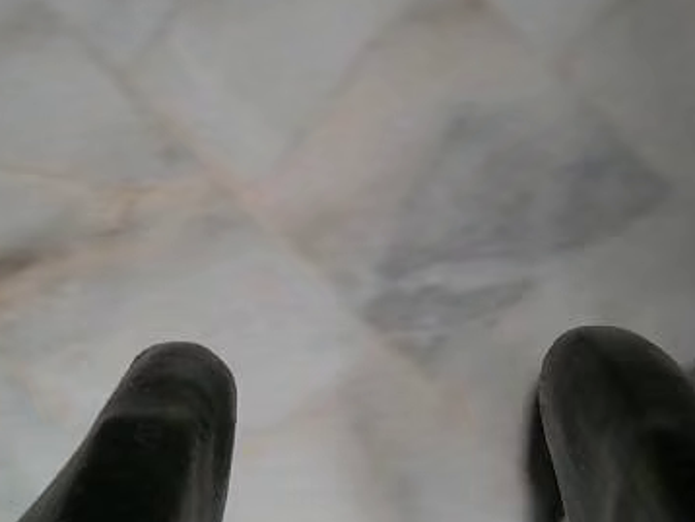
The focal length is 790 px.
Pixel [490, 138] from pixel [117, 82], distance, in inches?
Estimated: 12.1 inches.
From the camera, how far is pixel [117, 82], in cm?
65.9 centimetres, roughly.
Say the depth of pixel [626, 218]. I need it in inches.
24.5 inches from the camera.
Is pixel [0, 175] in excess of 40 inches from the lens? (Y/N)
N
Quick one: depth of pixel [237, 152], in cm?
Around 64.7 centimetres.
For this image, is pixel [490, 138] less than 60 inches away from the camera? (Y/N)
Y
